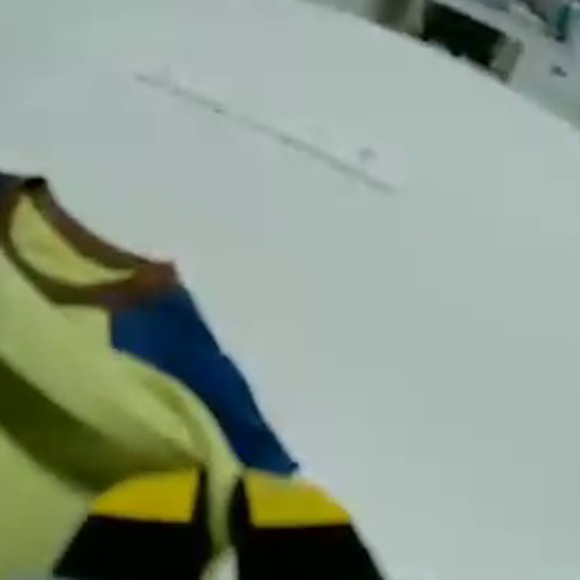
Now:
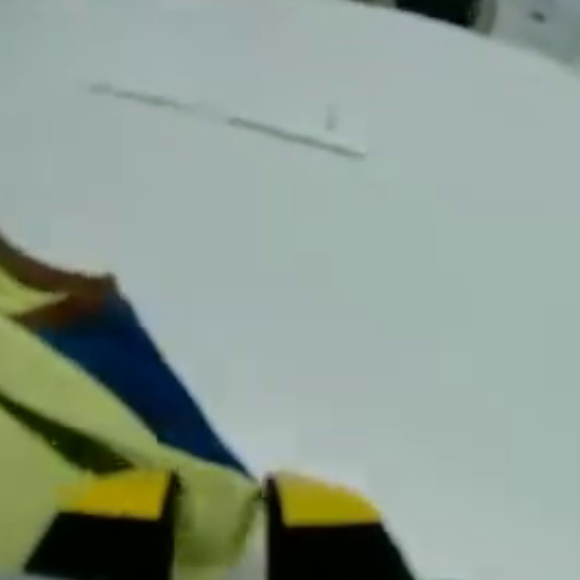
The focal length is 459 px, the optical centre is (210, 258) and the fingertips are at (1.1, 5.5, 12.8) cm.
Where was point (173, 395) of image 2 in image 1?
[227, 383]
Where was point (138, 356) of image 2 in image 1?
[196, 346]
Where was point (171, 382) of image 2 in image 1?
[225, 371]
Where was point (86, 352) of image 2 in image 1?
[141, 338]
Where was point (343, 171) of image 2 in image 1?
[368, 196]
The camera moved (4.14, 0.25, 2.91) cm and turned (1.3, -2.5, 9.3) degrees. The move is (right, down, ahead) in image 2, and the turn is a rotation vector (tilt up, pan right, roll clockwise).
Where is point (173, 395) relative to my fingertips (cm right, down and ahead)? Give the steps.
In image 1: (227, 383)
Lens distortion: small
With the camera's turn undone = (227, 383) rotated by (-1.3, 2.5, -9.3) degrees = (268, 389)
Parallax in x = 268 - 173 = 95 px
Pixels from centre = 268 - 210 = 58 px
Depth = (focal length × move right - pixels from centre × move ahead) / parallax = (459 × 4.14 - 58 × 2.91) / 95 = (1900.26 - 168.78) / 95 = 1731.48 / 95 = 18.2 cm
Right of the camera ≈ -1.5 cm
Down from the camera ≈ 5.6 cm
Offset = (right, down, depth) - fingertips = (-1.5, 5.6, 18.2) - (1.1, 5.5, 12.8) = (-2.6, 0.1, 5.4) cm
Between the fingers? no
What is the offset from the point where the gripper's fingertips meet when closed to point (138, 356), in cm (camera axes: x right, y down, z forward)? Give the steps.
In image 1: (196, 346)
Lens distortion: small
With the camera's turn undone = (196, 346) rotated by (-1.3, 2.5, -9.3) degrees = (231, 356)
Parallax in x = 231 - 138 = 93 px
Pixels from centre = 231 - 210 = 21 px
Depth = (focal length × move right - pixels from centre × move ahead) / parallax = (459 × 4.14 - 21 × 2.91) / 93 = (1900.26 - 61.11) / 93 = 1839.15 / 93 = 19.8 cm
Right of the camera = (x - centre x) × depth / focal length = (138 - 210) × 19.8 / 459 = -3.1 cm
Down from the camera = (y - centre y) × depth / focal length = (356 - 258) × 19.8 / 459 = 4.2 cm
Offset = (right, down, depth) - fingertips = (-3.1, 4.2, 19.8) - (1.1, 5.5, 12.8) = (-4.2, -1.3, 7.0) cm
Between the fingers? no
